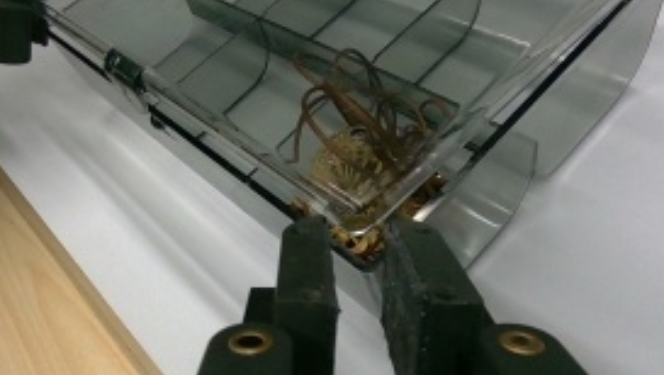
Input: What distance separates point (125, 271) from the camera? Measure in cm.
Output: Roughly 18.5 cm.
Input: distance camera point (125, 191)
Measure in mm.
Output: 210 mm or so.
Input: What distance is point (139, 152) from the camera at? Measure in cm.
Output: Looks like 22.2 cm.
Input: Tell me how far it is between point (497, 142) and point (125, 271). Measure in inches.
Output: approx 5.3 in
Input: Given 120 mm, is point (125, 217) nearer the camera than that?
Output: no
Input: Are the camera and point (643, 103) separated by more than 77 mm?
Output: yes
